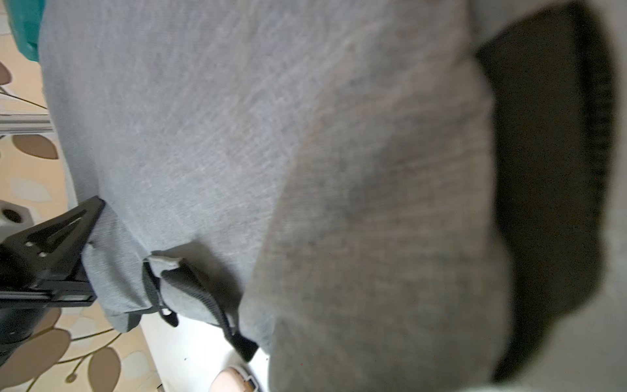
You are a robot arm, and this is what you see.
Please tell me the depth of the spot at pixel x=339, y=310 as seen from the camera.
About 70mm.

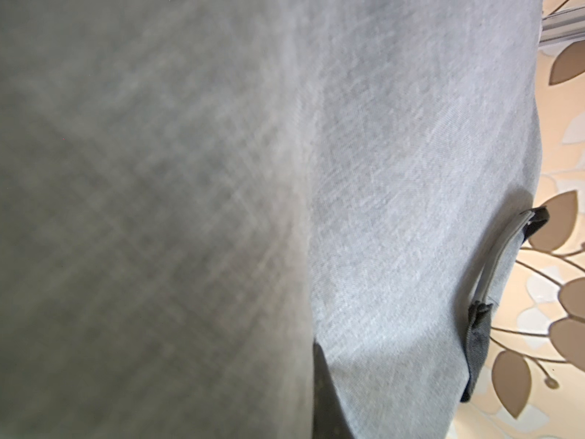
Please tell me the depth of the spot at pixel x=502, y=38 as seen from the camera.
About 125mm.

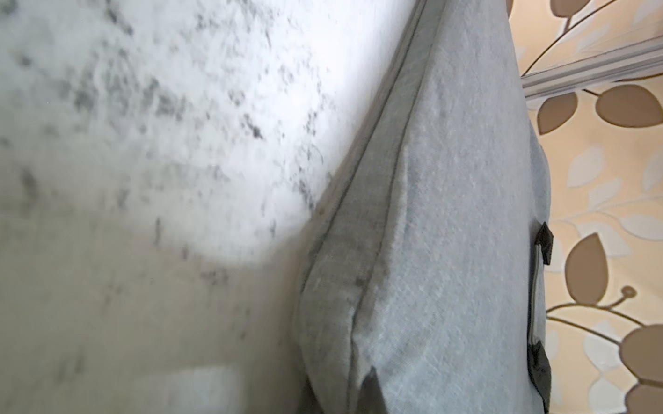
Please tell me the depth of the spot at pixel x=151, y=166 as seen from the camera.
About 76mm.

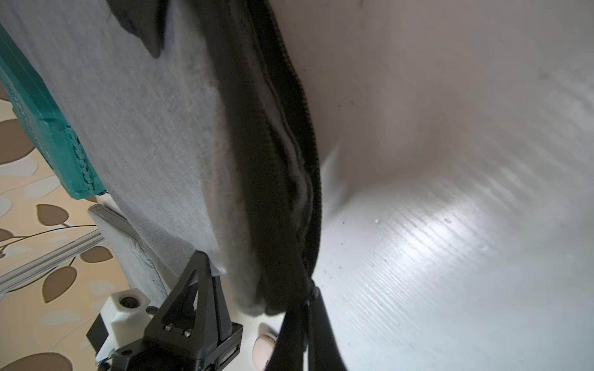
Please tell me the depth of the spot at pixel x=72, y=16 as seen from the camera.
About 126mm.

